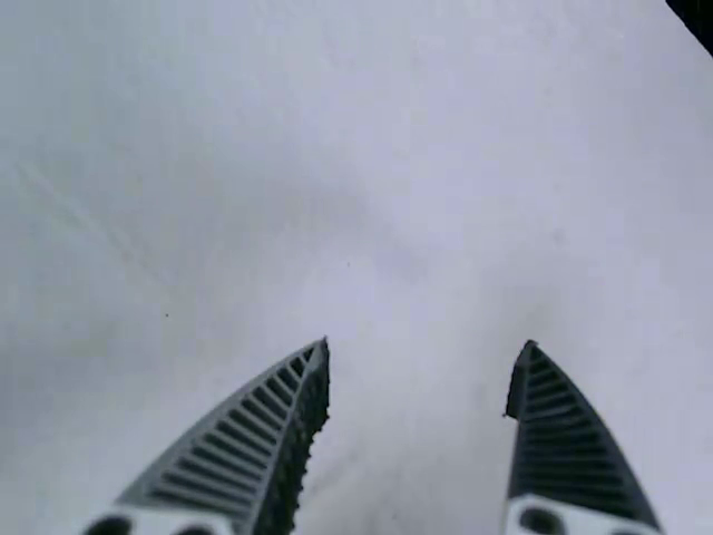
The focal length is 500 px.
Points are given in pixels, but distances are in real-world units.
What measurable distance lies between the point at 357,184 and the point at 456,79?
7.4cm

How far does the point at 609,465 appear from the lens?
0.281 feet

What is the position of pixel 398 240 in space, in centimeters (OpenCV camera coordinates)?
(1.7, -1.2, 20.4)

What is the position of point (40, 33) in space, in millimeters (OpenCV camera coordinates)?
(-117, -88, 186)

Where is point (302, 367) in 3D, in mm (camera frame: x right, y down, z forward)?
(-12, 22, 113)

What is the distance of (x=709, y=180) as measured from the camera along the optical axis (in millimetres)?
259

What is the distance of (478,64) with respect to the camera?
237 millimetres

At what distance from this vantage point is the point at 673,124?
0.862ft

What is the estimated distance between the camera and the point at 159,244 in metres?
0.179

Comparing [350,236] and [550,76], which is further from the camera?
[550,76]

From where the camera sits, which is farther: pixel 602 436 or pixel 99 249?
pixel 99 249

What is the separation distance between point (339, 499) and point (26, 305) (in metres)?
0.123

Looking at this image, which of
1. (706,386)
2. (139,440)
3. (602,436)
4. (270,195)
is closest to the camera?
(602,436)

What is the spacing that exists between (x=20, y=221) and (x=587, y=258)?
8.84 inches

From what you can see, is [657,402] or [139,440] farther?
[657,402]

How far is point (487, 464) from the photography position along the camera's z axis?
193 mm

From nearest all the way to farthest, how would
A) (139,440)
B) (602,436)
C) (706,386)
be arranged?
(602,436)
(139,440)
(706,386)

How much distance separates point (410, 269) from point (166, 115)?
111 mm

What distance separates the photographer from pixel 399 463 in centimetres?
18.4

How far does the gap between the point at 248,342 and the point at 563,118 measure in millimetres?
181

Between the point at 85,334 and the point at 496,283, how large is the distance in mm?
156

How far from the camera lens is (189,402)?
0.557 feet

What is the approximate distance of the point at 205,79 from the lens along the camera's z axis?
198 mm
